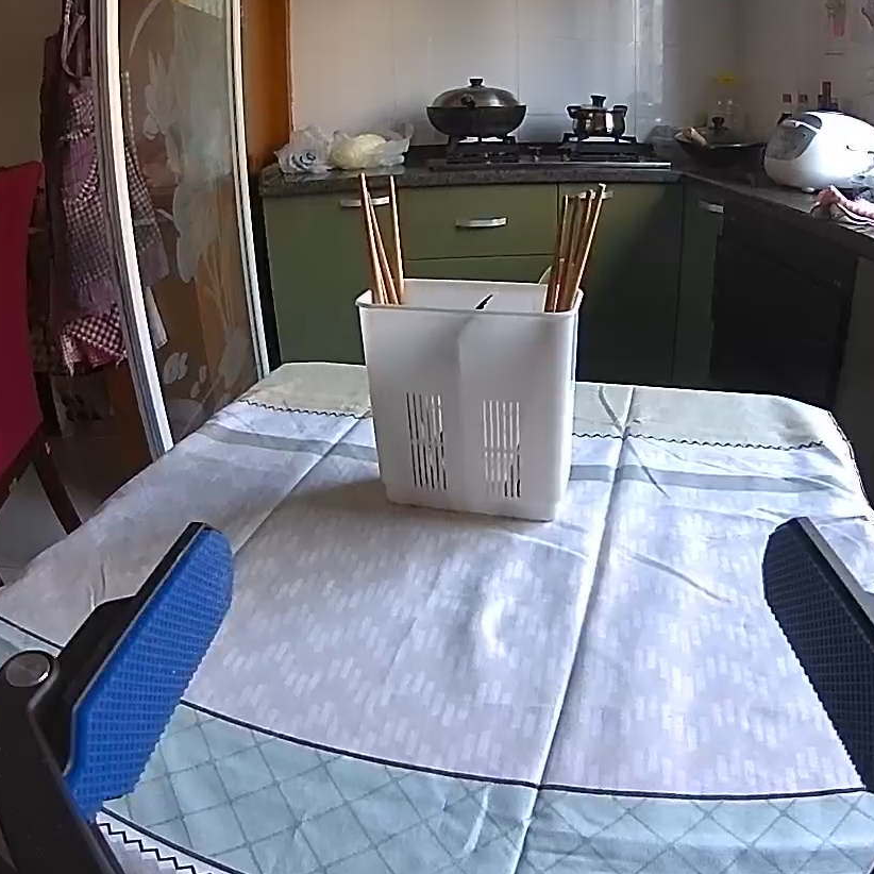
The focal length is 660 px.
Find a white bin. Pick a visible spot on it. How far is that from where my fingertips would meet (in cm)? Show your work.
Where the fingertips would meet: pixel (495, 533), depth: about 12.9 cm
White bin: pixel (469, 386), depth: about 42.6 cm
Forward = object depth - fingertip depth = 42.6 - 12.9 = 29.7 cm
Right of the fingertips: about -1.4 cm
Down from the fingertips: about -1.4 cm
Distance = sqrt(forward^2 + right^2 + down^2) = sqrt(29.7^2 + (-1.4)^2 + (-1.4)^2) = 29.8 cm
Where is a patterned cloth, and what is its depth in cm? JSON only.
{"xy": [469, 770], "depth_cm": 26.6}
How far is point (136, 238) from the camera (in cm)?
101.4
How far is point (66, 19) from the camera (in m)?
1.020
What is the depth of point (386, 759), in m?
0.272
